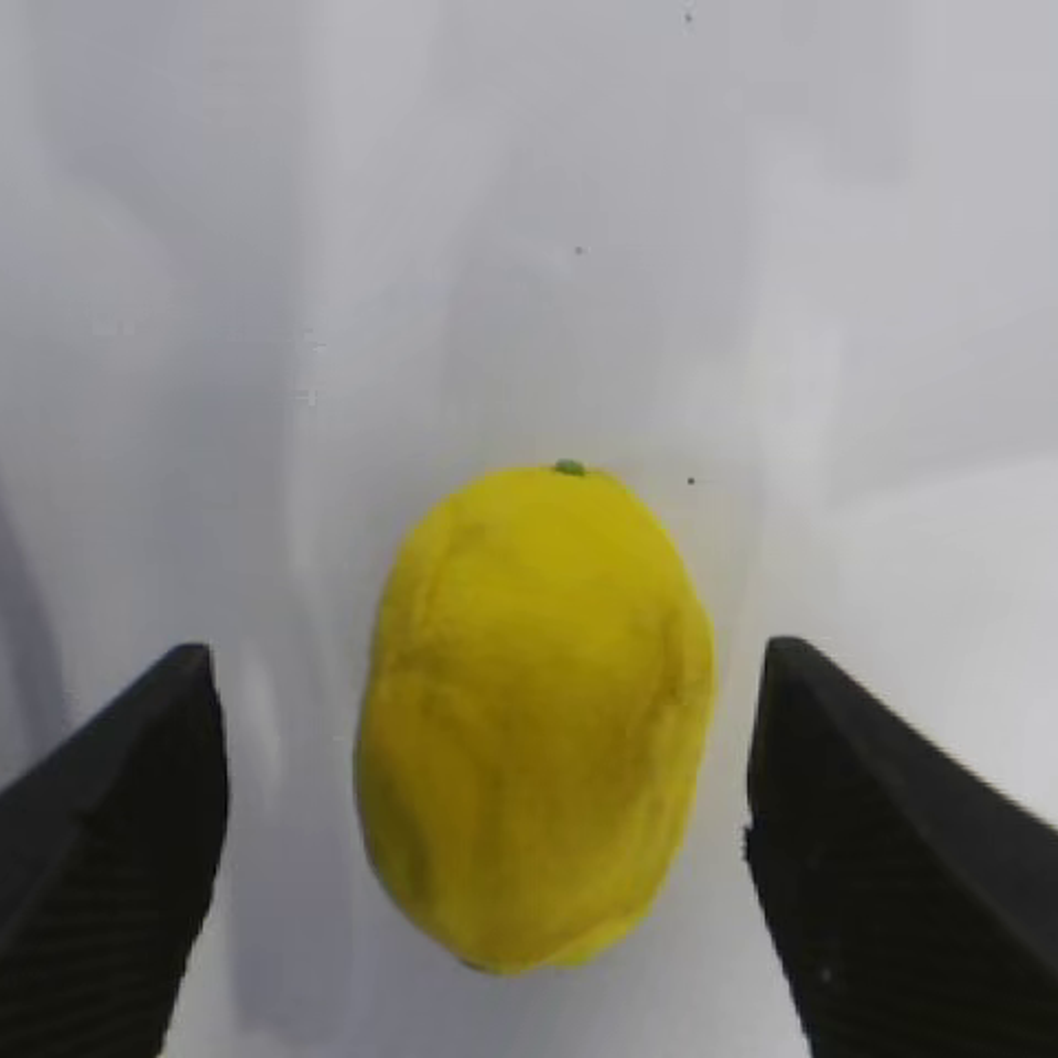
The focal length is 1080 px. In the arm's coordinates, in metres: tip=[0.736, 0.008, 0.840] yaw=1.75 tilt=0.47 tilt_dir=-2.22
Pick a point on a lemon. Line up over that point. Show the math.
Lemon: pixel (532, 710)
Where the gripper would land: (500, 695)
Error right in the picture ~ 0.004 m
Error up in the picture ~ -0.002 m
Picture right, in the arm's axes = (cos(yaw), sin(yaw)) = (cos(1.75), sin(1.75)) = (-0.178, 0.984)
Picture up, in the arm's axes = (-sin(yaw), cos(yaw)) = (-0.984, -0.178)
Move = error right * picture right + error up * picture up = 0.004 * (-0.178, 0.984) + (-0.002) * (-0.984, -0.178) = (0.001, 0.004) m
Goal = tip + move = (0.736, 0.008) + (0.001, 0.004) = (0.737, 0.012) m
Length of the move = sqrt(0.001**2 + 0.004**2) = 0.004 m
Lined up before moving (within 0.02 m)? 0.004 < 0.02, so yes
